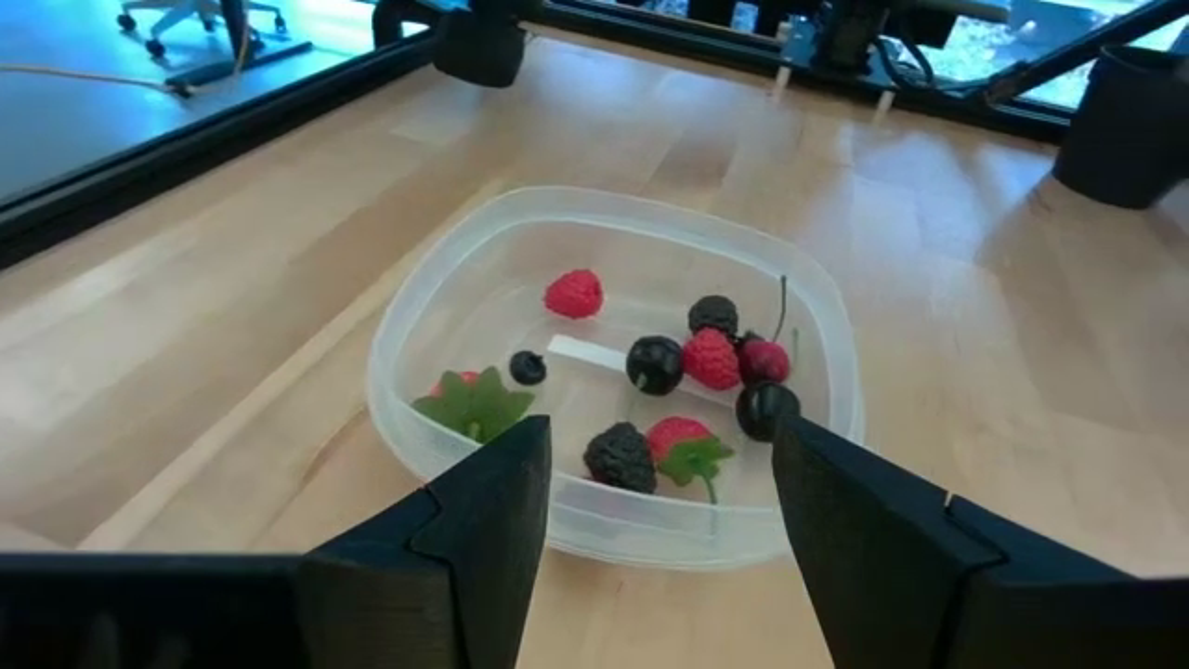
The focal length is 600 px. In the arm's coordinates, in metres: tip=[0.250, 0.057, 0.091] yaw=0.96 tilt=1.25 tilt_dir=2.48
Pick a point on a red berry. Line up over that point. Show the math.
Red berry: pixel (576, 290)
Where the gripper would land: below the image
Error right in the image ~ -0.009 m
Error up in the image ~ 0.162 m
Image right, in the arm's axes = (cos(yaw), sin(yaw)) = (cos(0.96), sin(0.96)) = (0.574, 0.819)
Image up, in the arm's axes = (-sin(yaw), cos(yaw)) = (-0.819, 0.574)
Move = error right * image right + error up * image up = -0.009 * (0.574, 0.819) + 0.162 * (-0.819, 0.574) = (-0.138, 0.086) m
New position = tip + move = (0.250, 0.057) + (-0.138, 0.086) = (0.112, 0.143) m
Length of the move = sqrt((-0.138)**2 + 0.086**2) = 0.163 m
Lined up to begin with (within 0.02 m)? 0.163 >= 0.02, so no
